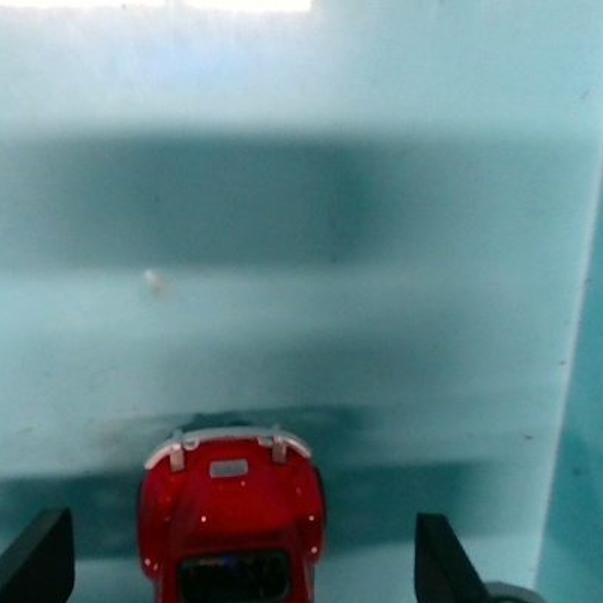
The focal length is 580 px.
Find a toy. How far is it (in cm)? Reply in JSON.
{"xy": [232, 495], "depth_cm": 13.4}
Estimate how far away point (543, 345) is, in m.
0.157
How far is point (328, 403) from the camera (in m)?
0.157
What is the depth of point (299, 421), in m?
0.158
